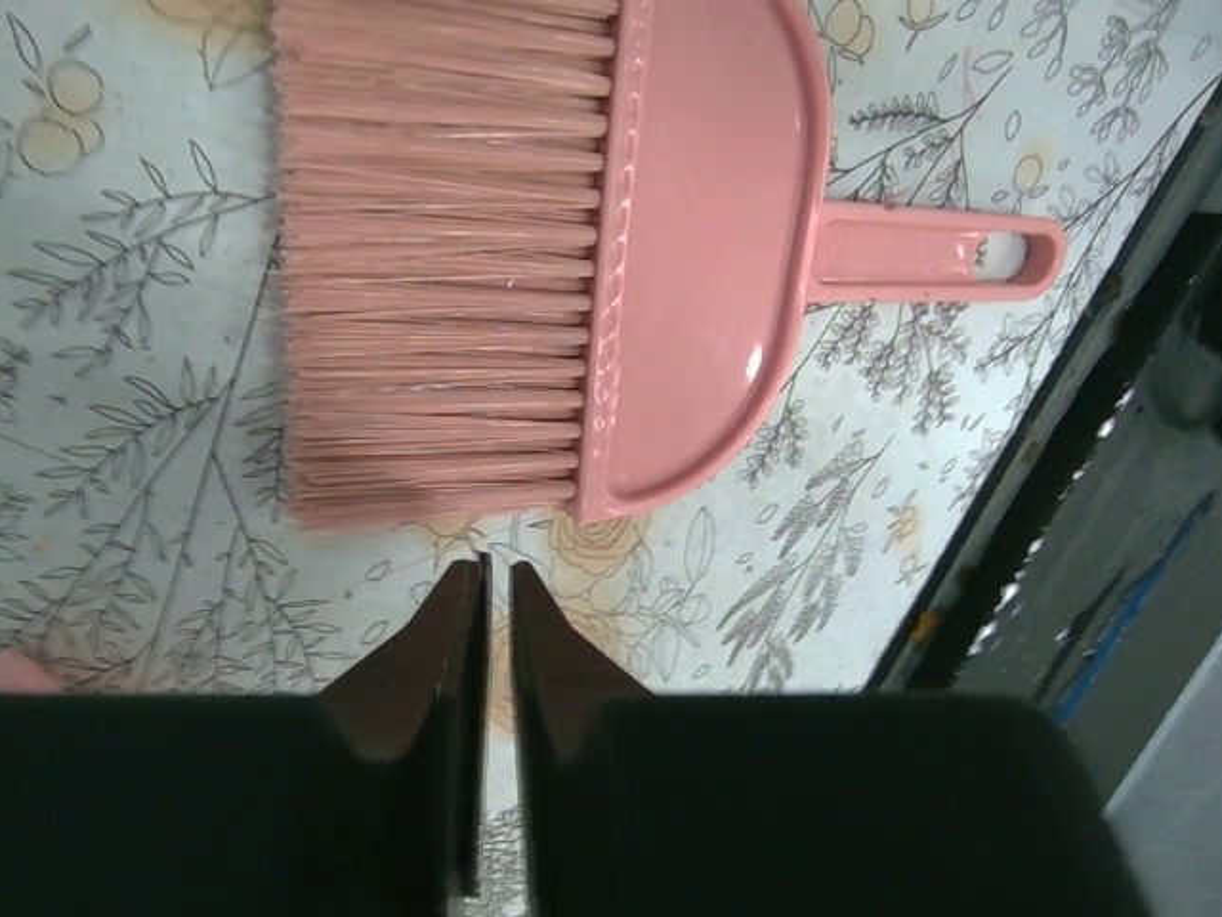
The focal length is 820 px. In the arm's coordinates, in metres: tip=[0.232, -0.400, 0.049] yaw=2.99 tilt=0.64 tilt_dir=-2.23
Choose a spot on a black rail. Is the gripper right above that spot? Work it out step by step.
Black rail: pixel (1106, 440)
Spot straight below the gripper: (442, 507)
Offset right in the image ≈ 0.209 m
Offset up in the image ≈ -0.004 m
Image right, in the arm's axes = (cos(yaw), sin(yaw)) = (cos(2.99), sin(2.99)) = (-0.989, 0.151)
Image up, in the arm's axes = (-sin(yaw), cos(yaw)) = (-0.151, -0.989)
Move = offset right · image right + offset up · image up = 0.209 · (-0.989, 0.151) + (-0.004) · (-0.151, -0.989) = (-0.206, 0.036) m
New position = tip + move = (0.232, -0.400) + (-0.206, 0.036) = (0.026, -0.364) m
Length of the move = √((-0.206)² + 0.036²) = 0.209 m
Lined up (within 0.02 m)? 0.209 ≥ 0.02, so no
